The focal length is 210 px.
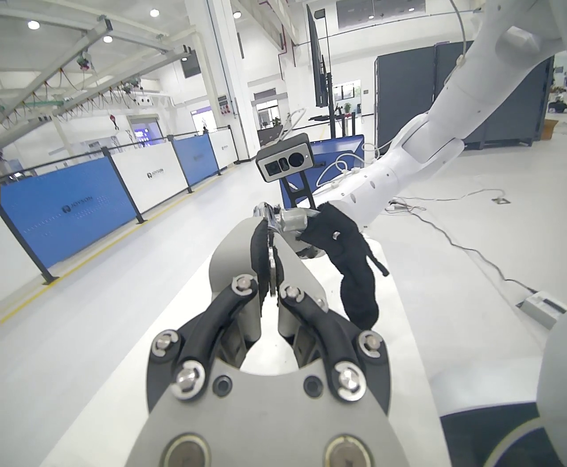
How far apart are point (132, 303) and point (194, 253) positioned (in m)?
0.690

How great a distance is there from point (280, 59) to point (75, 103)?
5378mm

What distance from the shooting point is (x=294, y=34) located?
552.4 centimetres

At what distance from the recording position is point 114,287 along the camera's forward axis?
1.841 m

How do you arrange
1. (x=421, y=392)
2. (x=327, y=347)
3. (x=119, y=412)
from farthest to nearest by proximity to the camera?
(x=119, y=412) → (x=421, y=392) → (x=327, y=347)

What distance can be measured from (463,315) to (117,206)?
3799 mm

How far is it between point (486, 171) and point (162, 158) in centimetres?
486.8

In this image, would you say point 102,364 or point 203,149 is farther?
point 203,149

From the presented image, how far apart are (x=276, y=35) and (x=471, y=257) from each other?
753.2cm

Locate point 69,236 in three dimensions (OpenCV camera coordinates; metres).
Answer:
(-2.362, -0.011, 2.361)

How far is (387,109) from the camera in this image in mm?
2970

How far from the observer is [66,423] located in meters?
0.877

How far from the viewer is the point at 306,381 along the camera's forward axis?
62mm

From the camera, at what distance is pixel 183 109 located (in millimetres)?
5827

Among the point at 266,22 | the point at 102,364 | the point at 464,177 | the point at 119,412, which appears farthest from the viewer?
the point at 266,22

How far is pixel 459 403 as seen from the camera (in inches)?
18.45

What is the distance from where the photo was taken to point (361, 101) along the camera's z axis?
215.83 inches

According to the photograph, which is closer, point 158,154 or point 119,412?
point 119,412

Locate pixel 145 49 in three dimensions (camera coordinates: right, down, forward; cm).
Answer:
(-276.2, -414.8, 433.6)

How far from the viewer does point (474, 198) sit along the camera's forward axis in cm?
194.8

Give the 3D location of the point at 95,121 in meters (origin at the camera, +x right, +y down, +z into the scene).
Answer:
(-4.208, -2.773, 4.790)

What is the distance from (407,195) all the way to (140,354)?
272.5 centimetres

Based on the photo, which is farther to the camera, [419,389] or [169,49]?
[169,49]
